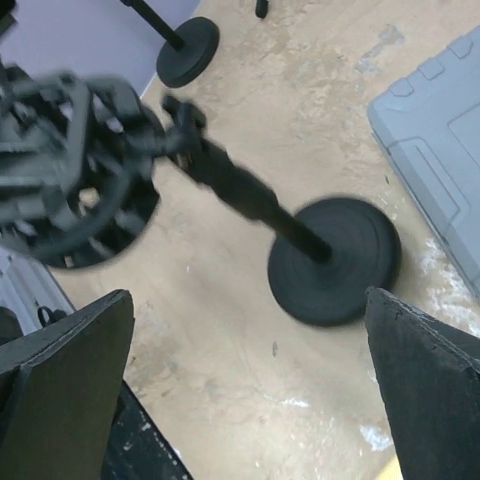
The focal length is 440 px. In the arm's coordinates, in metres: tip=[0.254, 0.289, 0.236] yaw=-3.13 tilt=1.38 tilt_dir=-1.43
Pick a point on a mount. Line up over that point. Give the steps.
Mount: at (47, 150)
Where the gripper would land: (422, 410)
Offset right in the picture ≈ -0.111 m
Offset up in the picture ≈ 0.113 m
Picture right, in the arm's axes = (cos(yaw), sin(yaw)) = (cos(-3.13), sin(-3.13)) = (-1.000, -0.012)
Picture up, in the arm's axes = (-sin(yaw), cos(yaw)) = (0.012, -1.000)
Move = offset right × picture right + offset up × picture up = -0.111 × (-1.000, -0.012) + 0.113 × (0.012, -1.000) = (0.112, -0.112) m
New position = tip + move = (0.254, 0.289) + (0.112, -0.112) = (0.366, 0.177) m
Distance to move = √(0.112² + (-0.112)²) = 0.158 m
Lined up to begin with (within 0.02 m)? 0.158 ≥ 0.02, so no
